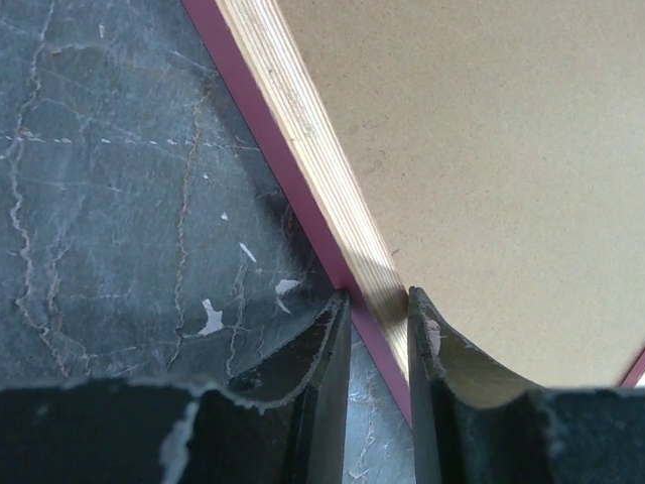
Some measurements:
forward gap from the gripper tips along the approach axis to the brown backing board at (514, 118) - 8.3 cm
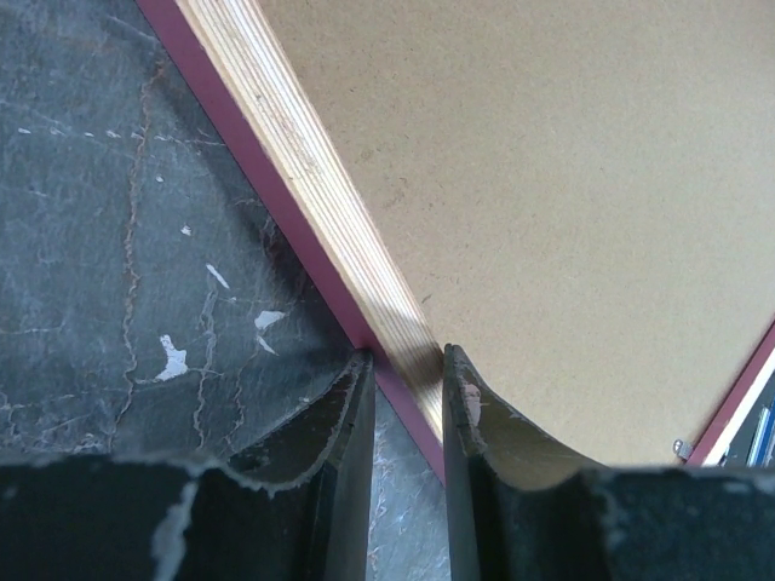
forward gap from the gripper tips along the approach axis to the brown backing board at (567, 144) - 8.0 cm
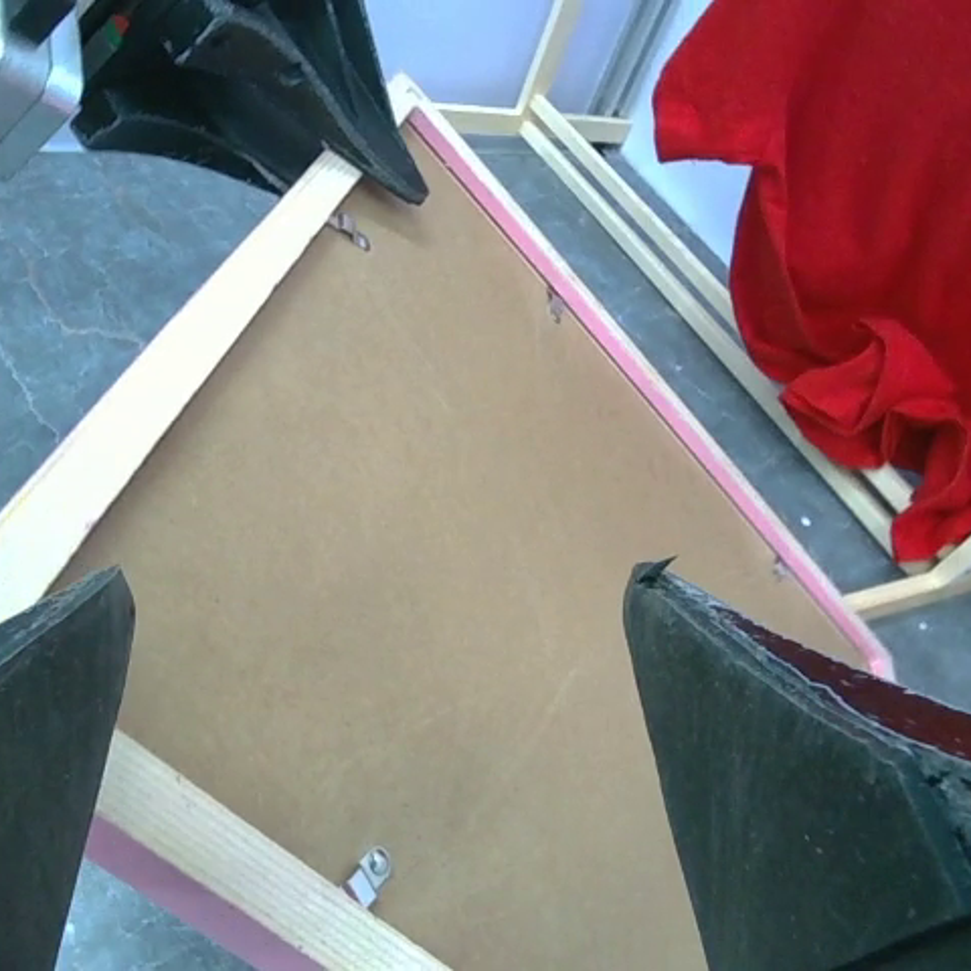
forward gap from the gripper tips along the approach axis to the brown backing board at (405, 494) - 8.9 cm
